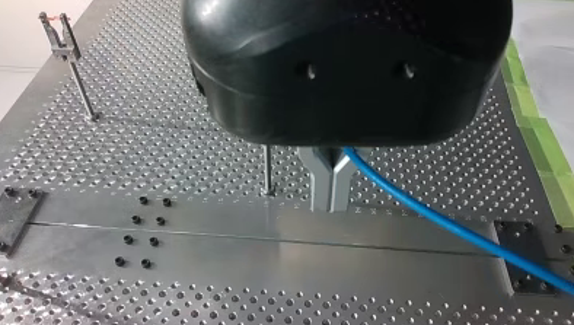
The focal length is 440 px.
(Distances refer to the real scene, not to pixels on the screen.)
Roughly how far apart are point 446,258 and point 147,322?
1.131 feet

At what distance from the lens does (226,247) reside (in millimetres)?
530

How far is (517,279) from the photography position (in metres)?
0.50

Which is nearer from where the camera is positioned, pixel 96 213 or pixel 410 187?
pixel 96 213

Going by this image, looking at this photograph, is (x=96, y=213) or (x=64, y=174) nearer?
(x=96, y=213)

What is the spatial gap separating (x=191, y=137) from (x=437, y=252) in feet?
1.24

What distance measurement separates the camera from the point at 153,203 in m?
0.57

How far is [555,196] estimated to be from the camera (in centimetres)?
59.4

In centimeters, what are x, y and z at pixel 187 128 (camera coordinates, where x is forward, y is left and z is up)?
(67.3, 15.0, 5.0)

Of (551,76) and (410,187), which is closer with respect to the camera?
(410,187)

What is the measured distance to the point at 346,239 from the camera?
539mm

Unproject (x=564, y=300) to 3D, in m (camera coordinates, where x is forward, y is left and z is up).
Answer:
(0.488, -0.311, -0.155)

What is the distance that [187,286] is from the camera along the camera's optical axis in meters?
0.49

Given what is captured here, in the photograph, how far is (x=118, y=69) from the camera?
774mm

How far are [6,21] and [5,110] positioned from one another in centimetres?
34.7

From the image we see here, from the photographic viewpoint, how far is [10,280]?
49.5cm

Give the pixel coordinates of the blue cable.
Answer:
(450, 223)

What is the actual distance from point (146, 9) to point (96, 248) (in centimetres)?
57.0
